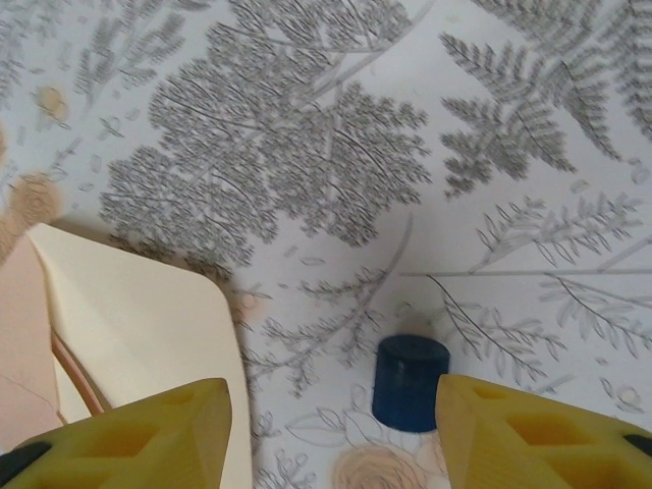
Input: I need to know which of the round dark blue cap at (411, 382) and the surface at (120, 56) is farther from the camera.
Output: The surface at (120, 56) is farther.
Input: Could you figure out which of the surface at (590, 346) and the surface at (220, 462) is farther away?
Output: I think the surface at (590, 346).
Input: What distance separates the surface at (563, 371) from the camera? No need to be exact.
Output: Somewhere near 14cm.
